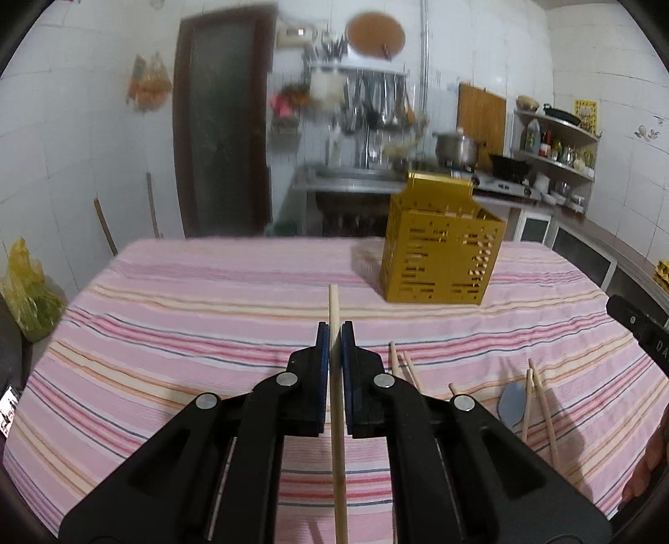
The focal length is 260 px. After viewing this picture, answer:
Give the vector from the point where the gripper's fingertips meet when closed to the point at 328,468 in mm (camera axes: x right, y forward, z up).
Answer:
(-4, 19, -117)

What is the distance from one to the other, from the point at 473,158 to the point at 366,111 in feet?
2.054

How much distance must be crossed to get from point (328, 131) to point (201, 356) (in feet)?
4.770

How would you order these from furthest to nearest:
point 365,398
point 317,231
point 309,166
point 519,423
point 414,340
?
point 309,166 > point 317,231 > point 414,340 > point 519,423 > point 365,398

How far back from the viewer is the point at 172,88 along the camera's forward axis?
1.107 meters

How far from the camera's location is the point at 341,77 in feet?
3.735

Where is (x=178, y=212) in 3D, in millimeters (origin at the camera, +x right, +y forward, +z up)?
(-1083, 1535, 375)

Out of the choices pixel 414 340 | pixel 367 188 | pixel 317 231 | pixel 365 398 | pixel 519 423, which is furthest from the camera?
pixel 317 231

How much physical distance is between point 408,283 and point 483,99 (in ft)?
5.856

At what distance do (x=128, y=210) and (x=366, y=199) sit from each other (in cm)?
140.7

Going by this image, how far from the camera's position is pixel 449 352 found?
257mm

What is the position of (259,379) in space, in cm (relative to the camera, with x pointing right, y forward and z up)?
(-7.1, 22.1, -10.7)

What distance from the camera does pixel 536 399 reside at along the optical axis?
0.184m

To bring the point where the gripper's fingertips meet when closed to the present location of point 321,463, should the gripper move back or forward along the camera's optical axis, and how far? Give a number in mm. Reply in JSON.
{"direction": "forward", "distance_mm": 23}

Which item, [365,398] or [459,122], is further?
[459,122]

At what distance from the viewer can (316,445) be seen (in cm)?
16.8

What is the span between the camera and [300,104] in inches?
49.26

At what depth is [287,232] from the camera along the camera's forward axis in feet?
4.913

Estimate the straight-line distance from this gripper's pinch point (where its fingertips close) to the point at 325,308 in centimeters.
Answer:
19.0

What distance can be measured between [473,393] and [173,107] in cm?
190.5

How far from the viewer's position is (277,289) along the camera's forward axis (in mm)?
350

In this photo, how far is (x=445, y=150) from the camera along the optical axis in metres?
1.157

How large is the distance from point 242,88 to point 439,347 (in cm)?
163.5

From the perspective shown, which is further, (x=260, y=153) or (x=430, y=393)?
(x=260, y=153)

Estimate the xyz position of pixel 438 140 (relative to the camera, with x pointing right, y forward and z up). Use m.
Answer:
(0.559, 1.187, 0.674)

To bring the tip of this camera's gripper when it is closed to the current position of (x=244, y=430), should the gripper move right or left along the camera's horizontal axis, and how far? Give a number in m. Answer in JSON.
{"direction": "left", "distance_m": 0.021}
